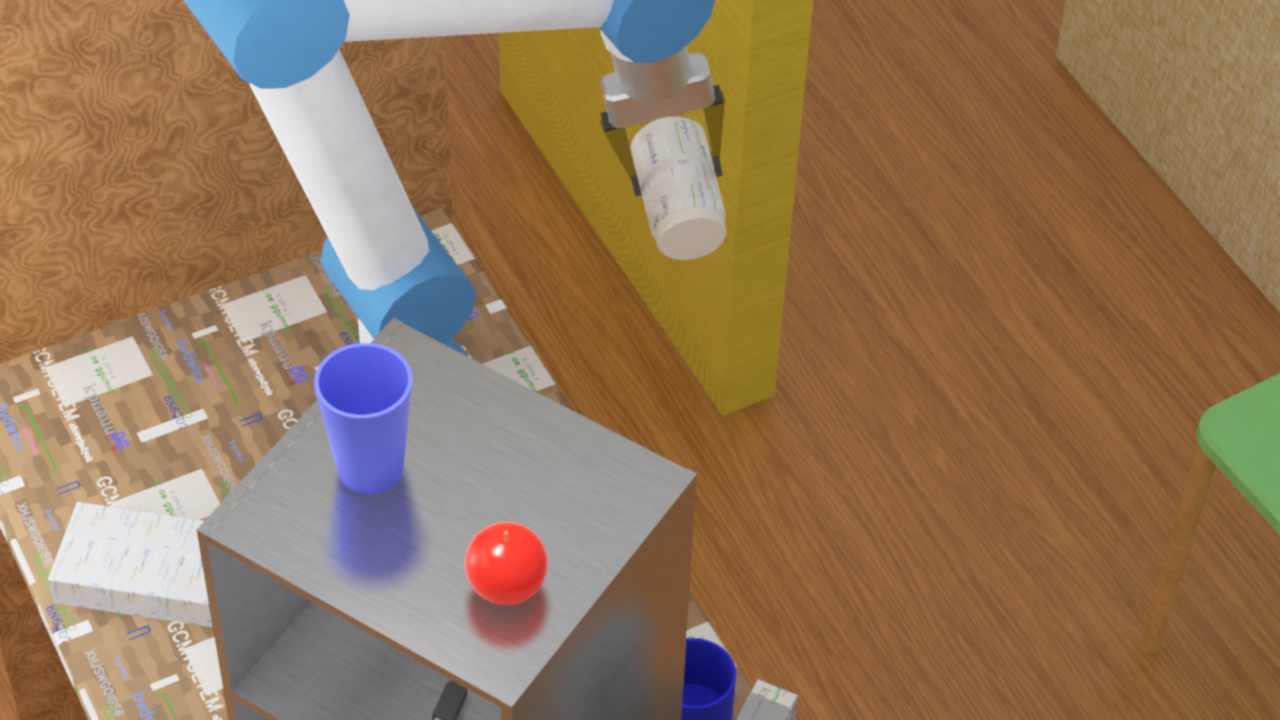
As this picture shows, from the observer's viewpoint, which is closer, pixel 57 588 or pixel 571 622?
pixel 571 622

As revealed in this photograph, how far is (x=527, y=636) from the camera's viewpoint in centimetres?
203.6

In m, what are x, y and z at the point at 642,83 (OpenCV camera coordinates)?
(0.002, -0.259, 2.567)

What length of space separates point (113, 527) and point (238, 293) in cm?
34.4

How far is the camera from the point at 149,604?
255.5 centimetres

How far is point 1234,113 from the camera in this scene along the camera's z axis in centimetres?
393.0

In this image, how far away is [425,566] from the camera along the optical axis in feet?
6.808

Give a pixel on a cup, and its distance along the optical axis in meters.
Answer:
(366,413), 2.124 meters

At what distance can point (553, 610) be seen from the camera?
6.731ft

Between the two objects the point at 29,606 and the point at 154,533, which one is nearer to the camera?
the point at 154,533

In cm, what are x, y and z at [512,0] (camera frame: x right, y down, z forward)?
(-11.0, -31.1, 237.1)

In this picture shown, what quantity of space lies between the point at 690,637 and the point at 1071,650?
1.175 m

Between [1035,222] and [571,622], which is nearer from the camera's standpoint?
[571,622]

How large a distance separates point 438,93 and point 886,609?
118.0 centimetres

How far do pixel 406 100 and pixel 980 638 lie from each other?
49.71 inches

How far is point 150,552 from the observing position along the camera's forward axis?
2.573 m

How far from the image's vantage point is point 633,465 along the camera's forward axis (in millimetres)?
2142

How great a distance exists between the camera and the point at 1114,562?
146.15 inches
